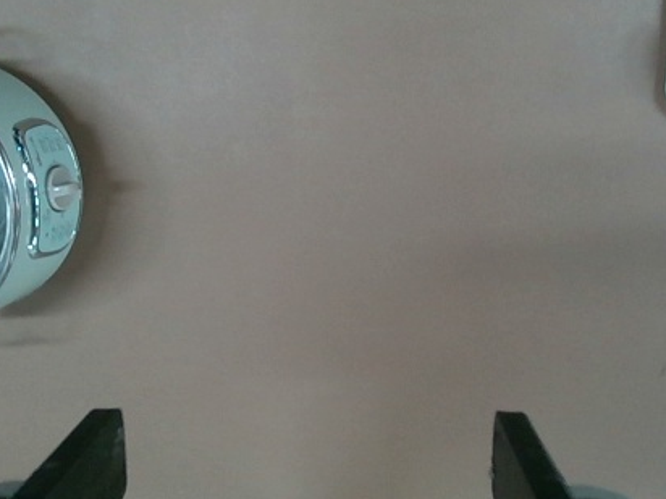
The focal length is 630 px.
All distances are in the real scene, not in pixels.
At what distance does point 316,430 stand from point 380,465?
0.265 ft

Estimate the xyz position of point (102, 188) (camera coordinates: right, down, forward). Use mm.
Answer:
(-234, -63, 639)

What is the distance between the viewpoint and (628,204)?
24.22 inches

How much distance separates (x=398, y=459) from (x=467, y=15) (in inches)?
18.37

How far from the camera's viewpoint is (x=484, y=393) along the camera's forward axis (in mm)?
668

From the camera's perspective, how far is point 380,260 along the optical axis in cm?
64.1

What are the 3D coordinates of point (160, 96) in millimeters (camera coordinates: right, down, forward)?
(-170, -152, 614)

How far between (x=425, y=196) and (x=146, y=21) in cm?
32.3

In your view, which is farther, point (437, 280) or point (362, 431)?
point (362, 431)

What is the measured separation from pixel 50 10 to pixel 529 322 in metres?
0.571

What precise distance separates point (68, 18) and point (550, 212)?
20.17 inches

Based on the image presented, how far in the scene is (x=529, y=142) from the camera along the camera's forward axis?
606mm

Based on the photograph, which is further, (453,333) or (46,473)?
(453,333)

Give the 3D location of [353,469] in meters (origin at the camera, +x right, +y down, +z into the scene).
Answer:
(0.022, 0.238, 0.695)

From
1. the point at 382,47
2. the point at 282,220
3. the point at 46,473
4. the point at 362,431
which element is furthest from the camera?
the point at 362,431

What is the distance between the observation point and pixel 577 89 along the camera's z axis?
59.3 cm

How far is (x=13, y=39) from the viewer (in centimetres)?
60.9

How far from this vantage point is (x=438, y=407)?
67.4 centimetres

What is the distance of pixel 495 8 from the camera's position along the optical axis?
22.82 inches

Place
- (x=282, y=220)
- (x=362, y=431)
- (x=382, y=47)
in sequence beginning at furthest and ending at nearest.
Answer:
(x=362, y=431), (x=282, y=220), (x=382, y=47)

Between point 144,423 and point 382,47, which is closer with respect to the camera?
point 382,47

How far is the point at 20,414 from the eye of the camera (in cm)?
70.1

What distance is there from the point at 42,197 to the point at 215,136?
171mm
